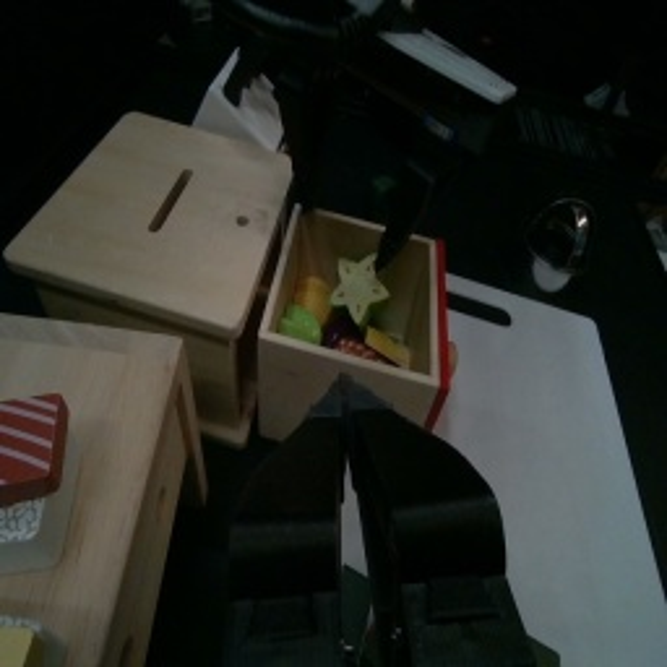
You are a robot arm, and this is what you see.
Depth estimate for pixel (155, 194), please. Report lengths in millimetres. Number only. 293
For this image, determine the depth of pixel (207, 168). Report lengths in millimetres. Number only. 315
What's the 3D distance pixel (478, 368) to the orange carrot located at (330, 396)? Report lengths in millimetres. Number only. not found
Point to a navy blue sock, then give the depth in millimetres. navy blue sock not visible
